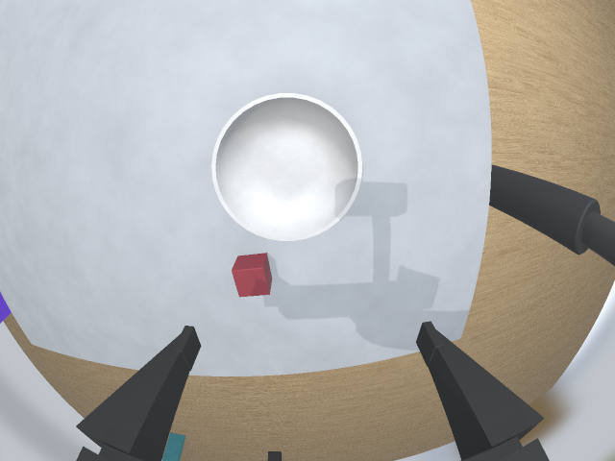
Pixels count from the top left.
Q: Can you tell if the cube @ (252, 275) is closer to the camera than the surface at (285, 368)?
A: yes
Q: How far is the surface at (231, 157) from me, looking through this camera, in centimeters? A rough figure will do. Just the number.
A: 17
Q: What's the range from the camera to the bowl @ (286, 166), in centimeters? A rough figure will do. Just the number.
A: 19
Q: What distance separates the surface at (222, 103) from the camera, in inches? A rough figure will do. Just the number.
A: 7
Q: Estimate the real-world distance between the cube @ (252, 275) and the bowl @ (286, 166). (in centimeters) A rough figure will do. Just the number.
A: 9
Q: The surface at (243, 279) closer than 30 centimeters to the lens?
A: yes
